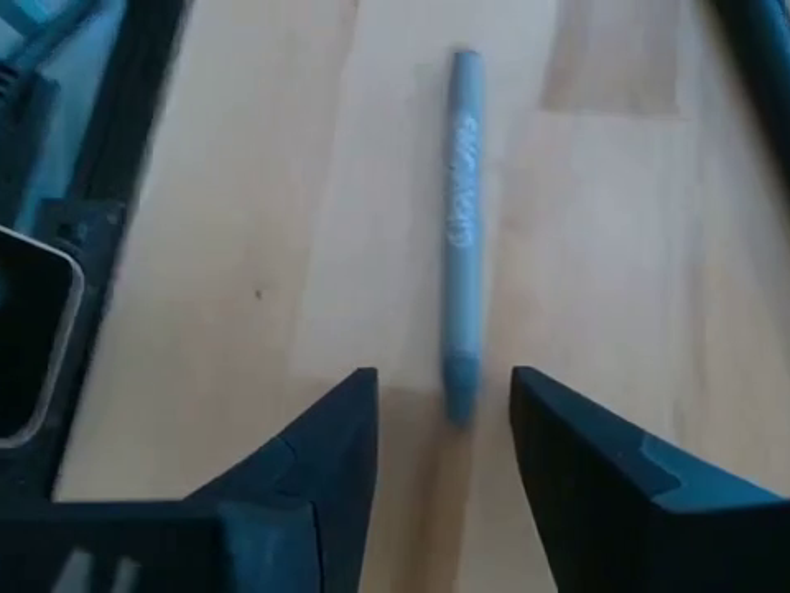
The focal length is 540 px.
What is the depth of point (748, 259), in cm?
10.7
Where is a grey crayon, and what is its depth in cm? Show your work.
Pixel: (463, 231)
Opposite edges: (461, 427), (463, 50)
Size in the image = sqrt((463 - 461)^2 + (427 - 50)^2) = 377 px
Actual size: about 8.7 cm
Depth = focal length * actual size / size in the image = 540 * 8.7 / 377 = 12.5 cm
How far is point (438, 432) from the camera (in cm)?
10.9
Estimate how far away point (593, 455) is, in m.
0.070
